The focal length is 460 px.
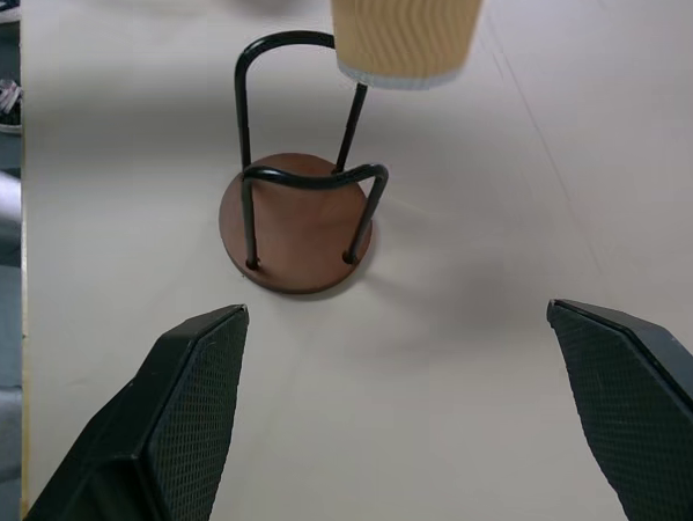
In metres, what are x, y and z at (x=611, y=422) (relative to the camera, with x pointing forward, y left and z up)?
(0.079, -0.047, -0.028)

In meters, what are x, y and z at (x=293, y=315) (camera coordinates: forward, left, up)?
(0.294, 0.034, -0.035)

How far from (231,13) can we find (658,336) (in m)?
0.388

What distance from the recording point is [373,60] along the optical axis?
18.3 centimetres

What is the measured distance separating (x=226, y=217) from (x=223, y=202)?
11 millimetres

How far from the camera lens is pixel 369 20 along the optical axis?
17.2 centimetres

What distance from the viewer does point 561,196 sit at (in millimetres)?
376

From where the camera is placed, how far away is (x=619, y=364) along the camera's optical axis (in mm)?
77

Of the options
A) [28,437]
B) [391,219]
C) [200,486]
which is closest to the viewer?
[200,486]

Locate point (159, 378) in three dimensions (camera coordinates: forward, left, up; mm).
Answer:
(69, 28, -18)

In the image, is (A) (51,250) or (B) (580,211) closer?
(A) (51,250)

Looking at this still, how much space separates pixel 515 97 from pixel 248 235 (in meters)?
0.286

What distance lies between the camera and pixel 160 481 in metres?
0.061

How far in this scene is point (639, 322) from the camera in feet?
0.264

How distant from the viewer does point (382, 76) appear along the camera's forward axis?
0.617ft

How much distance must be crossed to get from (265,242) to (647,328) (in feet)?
0.809

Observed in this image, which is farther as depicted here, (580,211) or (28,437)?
(580,211)

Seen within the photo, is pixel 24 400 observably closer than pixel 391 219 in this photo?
Yes

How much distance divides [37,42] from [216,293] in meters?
0.233

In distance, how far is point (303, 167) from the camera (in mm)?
322

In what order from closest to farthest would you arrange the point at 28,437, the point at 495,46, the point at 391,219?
1. the point at 28,437
2. the point at 391,219
3. the point at 495,46

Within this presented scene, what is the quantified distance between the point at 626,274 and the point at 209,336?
0.374 metres

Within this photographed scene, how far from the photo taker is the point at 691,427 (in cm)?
6.1
